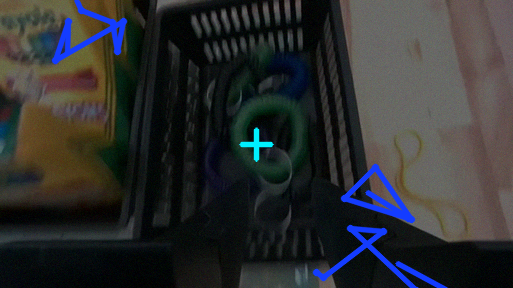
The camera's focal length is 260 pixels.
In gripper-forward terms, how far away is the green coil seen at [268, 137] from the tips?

6.5 centimeters.

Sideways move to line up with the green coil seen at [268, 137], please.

Left by 0.4 centimeters.

